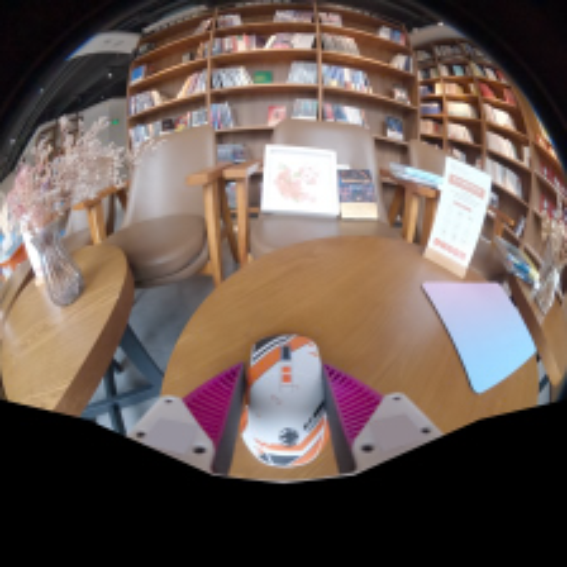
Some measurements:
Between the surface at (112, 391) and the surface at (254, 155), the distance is 76.9 inches.
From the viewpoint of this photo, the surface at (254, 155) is 67.7 inches away.
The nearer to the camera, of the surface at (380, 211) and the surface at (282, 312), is the surface at (282, 312).
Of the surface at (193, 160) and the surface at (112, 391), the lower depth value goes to the surface at (112, 391).
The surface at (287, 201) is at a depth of 30.8 inches.
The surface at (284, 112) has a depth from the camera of 57.1 inches.
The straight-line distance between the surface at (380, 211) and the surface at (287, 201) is 14.6 inches.
